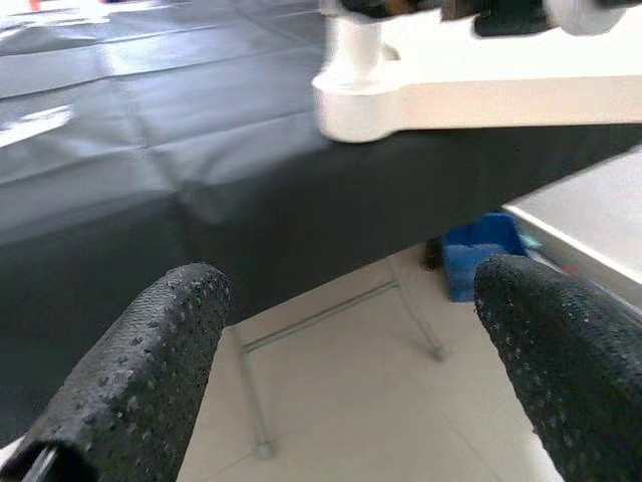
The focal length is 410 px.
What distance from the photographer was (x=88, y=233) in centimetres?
25.8

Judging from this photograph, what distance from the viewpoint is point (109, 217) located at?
0.865 feet

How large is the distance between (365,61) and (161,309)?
0.876ft

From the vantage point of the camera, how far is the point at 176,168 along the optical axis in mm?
300

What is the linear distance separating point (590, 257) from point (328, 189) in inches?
40.61

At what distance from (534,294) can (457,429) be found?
888 millimetres

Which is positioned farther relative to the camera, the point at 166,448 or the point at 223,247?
the point at 223,247

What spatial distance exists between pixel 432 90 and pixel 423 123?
25mm

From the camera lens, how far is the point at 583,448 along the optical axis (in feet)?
0.212

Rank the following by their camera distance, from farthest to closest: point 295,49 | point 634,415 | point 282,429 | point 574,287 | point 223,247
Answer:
point 282,429 → point 295,49 → point 223,247 → point 574,287 → point 634,415

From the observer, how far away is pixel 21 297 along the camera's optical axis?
0.246 metres

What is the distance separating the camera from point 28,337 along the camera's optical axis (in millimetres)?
256

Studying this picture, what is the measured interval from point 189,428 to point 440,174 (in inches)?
12.67

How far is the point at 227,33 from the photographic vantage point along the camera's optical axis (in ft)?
2.109

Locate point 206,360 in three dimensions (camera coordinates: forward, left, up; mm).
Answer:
(85, 25, -27)

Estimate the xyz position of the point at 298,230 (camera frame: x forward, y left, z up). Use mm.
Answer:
(319, 19, 2)

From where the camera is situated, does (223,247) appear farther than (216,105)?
No

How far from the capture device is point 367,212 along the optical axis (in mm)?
340

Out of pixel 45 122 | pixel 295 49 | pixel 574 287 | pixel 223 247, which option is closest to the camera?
pixel 574 287

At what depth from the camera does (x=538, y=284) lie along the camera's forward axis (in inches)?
3.17

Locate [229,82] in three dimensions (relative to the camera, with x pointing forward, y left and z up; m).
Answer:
(0.453, 0.105, 0.168)

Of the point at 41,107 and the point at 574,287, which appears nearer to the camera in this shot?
the point at 574,287
